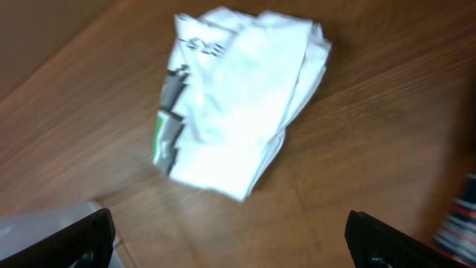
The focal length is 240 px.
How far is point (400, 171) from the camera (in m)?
0.218
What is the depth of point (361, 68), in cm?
22.8
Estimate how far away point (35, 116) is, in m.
0.371
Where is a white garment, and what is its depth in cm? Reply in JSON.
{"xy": [247, 62], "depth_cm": 23.0}
